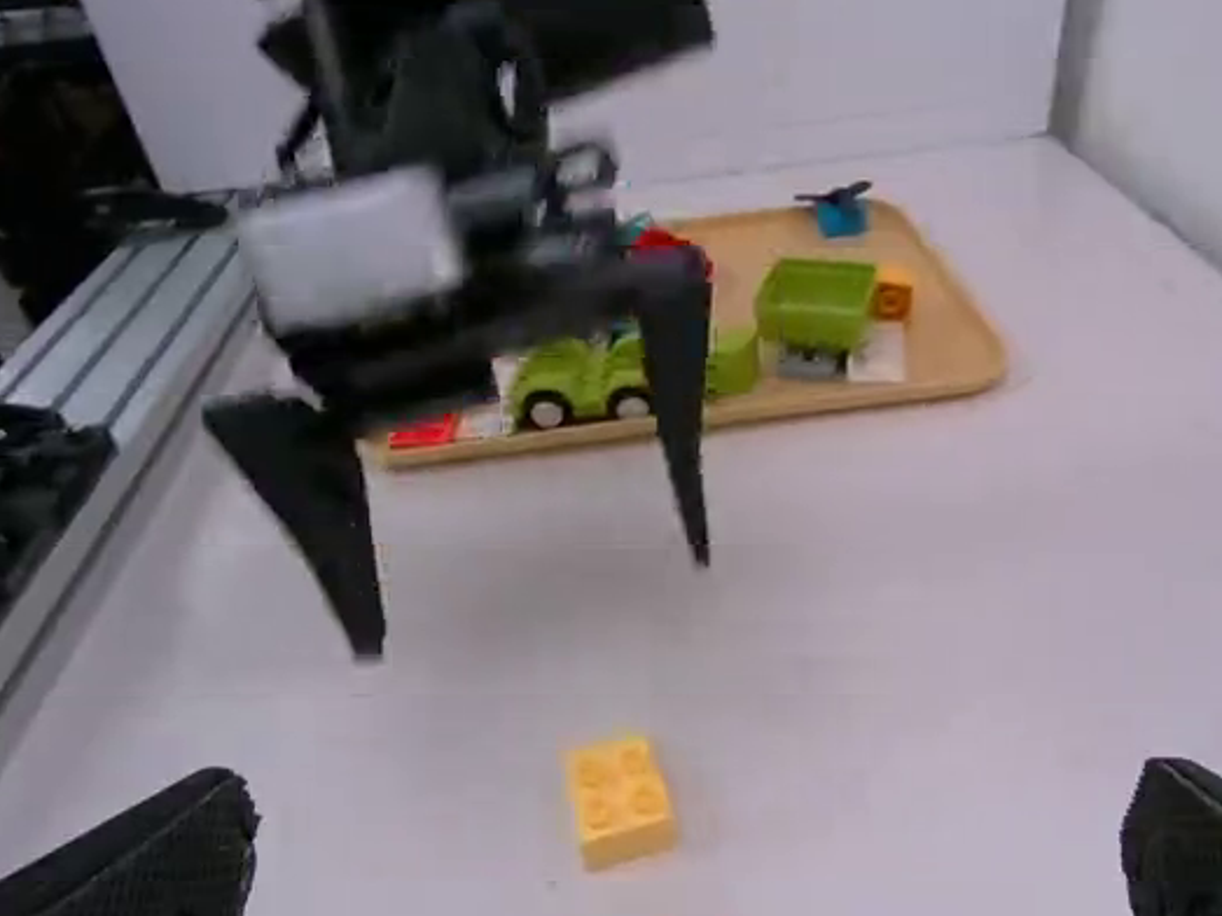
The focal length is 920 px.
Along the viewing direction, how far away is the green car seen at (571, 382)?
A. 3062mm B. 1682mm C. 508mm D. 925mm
C
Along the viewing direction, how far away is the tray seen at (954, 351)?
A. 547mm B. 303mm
A
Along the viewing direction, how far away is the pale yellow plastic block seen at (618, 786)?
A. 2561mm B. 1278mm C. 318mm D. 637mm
C
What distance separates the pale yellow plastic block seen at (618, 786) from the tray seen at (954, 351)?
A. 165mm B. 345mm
B
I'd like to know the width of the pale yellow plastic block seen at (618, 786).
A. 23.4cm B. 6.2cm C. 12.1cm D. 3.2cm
D
